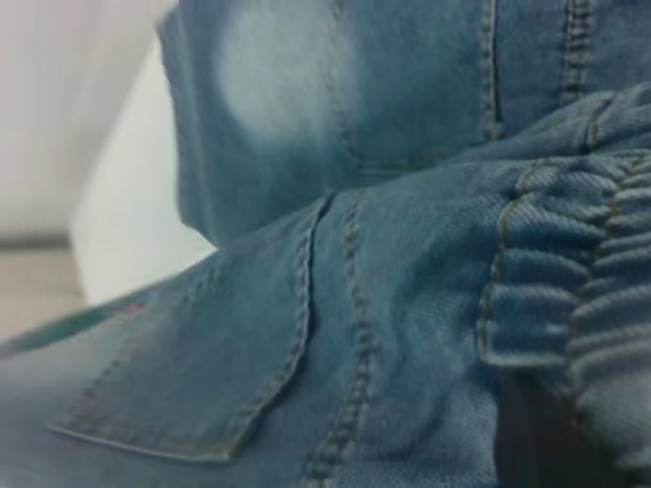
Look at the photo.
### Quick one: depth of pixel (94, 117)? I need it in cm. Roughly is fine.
78 centimetres

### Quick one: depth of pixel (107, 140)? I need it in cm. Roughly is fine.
75 centimetres

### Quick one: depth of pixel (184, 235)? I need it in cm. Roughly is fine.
61 centimetres

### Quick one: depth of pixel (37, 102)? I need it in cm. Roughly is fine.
72 centimetres

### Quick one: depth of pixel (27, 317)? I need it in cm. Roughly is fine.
98 centimetres

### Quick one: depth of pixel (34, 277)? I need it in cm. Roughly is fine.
100 centimetres

